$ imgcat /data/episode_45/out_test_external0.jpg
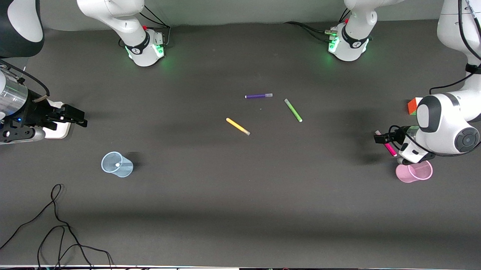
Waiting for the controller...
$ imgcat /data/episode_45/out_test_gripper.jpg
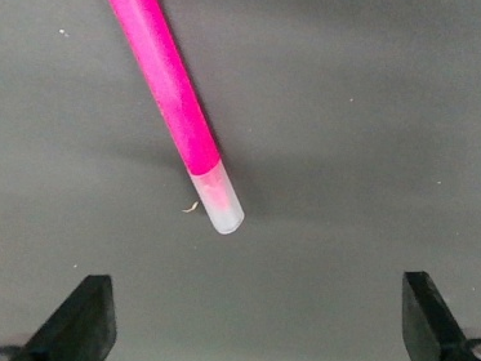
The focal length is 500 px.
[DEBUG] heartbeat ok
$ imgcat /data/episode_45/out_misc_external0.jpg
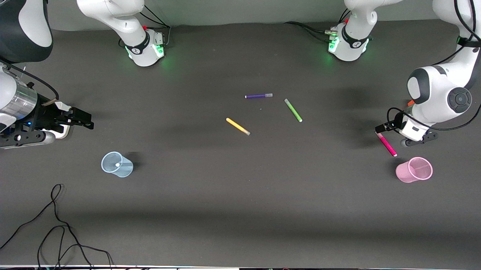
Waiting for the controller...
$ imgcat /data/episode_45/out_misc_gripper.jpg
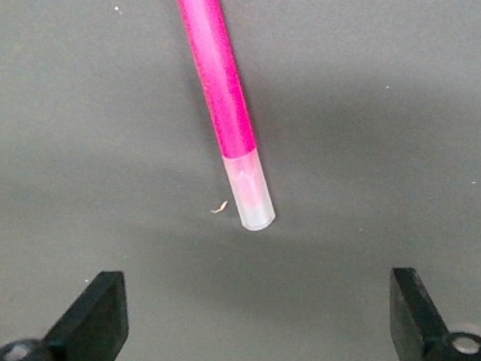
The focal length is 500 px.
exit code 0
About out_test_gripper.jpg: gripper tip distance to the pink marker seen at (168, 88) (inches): 3.4
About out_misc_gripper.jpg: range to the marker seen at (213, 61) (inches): 7.8
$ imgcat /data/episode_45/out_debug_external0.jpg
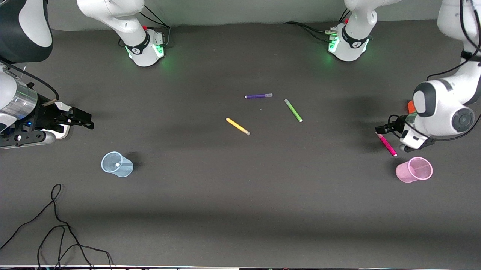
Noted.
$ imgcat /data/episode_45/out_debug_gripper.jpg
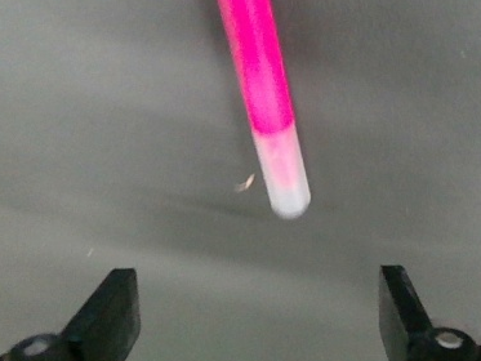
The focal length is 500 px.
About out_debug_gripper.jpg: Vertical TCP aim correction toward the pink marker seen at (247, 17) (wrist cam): up
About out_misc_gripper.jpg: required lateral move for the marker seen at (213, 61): left
